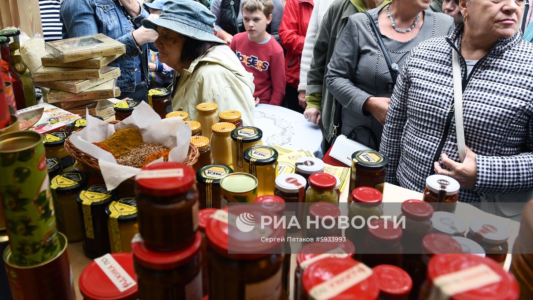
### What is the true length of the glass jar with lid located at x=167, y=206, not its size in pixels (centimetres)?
10.6 centimetres

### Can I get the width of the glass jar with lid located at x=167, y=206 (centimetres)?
7.2 centimetres

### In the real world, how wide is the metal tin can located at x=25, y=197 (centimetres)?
6.4 centimetres

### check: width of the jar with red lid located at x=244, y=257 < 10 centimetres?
Yep

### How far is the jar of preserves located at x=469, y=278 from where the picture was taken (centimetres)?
51.2 centimetres

